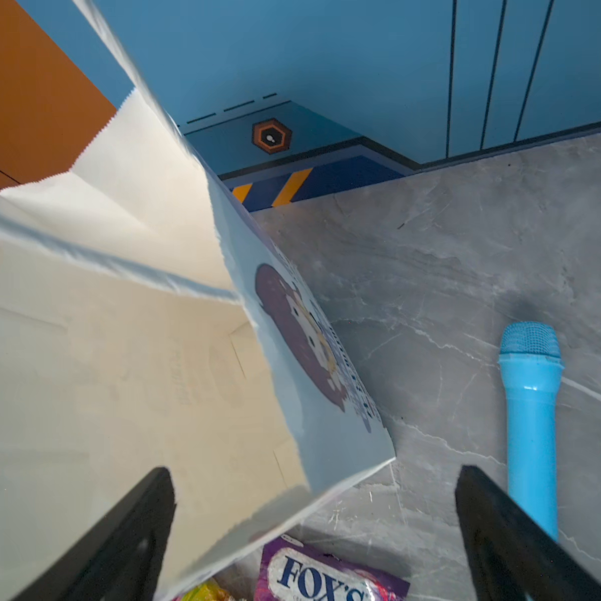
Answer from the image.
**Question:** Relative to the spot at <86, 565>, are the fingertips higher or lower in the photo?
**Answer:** higher

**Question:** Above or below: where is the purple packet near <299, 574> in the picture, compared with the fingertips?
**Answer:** below

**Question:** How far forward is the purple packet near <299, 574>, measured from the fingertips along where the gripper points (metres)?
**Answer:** 0.097

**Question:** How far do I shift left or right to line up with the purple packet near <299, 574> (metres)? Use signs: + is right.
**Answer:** -0.010

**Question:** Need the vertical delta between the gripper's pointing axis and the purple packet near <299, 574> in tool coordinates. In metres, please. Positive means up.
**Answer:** -0.252

